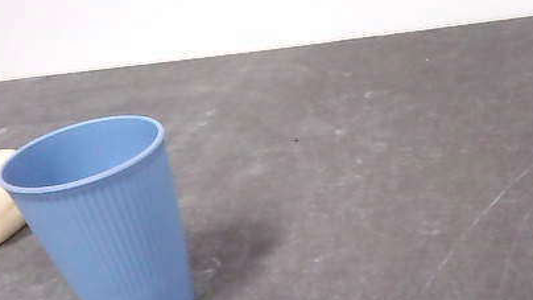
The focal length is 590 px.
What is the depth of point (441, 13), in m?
0.690
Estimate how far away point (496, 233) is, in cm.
35.7
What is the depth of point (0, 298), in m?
0.397
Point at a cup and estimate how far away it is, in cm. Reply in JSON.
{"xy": [108, 234], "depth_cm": 29.2}
